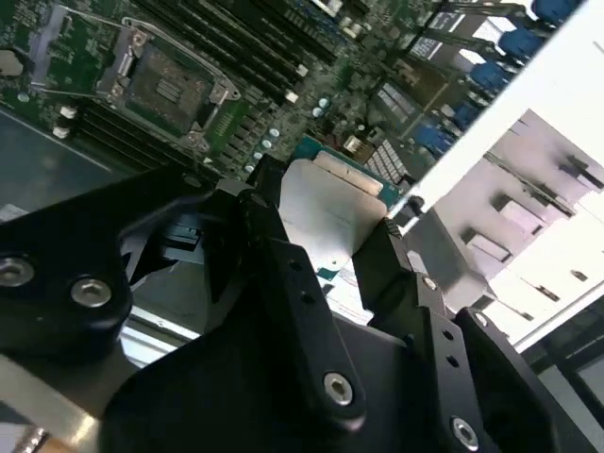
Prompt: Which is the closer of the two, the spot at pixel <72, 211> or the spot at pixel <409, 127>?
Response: the spot at pixel <72, 211>

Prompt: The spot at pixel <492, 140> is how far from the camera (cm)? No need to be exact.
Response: 18 cm

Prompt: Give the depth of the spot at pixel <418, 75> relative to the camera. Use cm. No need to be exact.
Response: 25 cm

